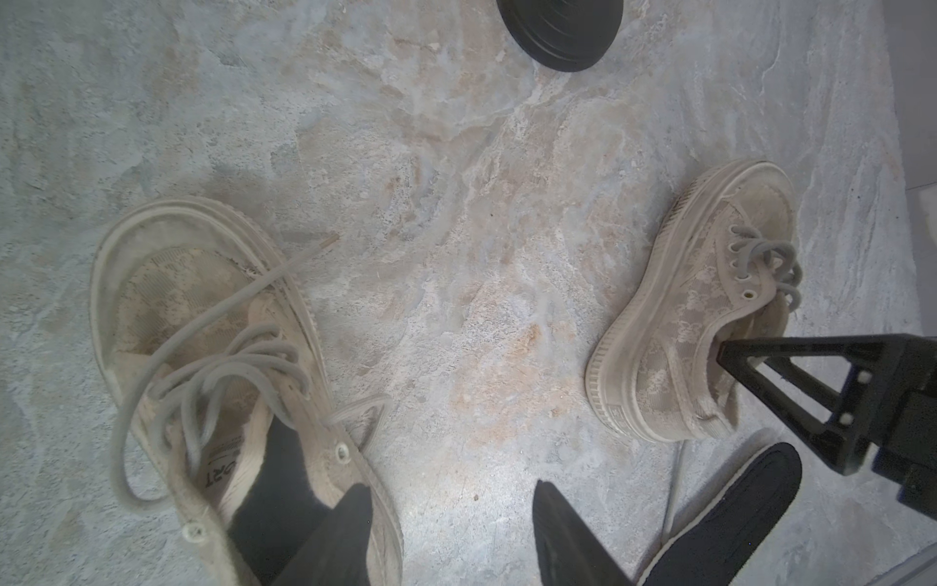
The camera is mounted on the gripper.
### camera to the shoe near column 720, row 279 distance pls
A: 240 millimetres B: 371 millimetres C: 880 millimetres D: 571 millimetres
A

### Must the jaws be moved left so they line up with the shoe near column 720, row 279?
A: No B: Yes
A

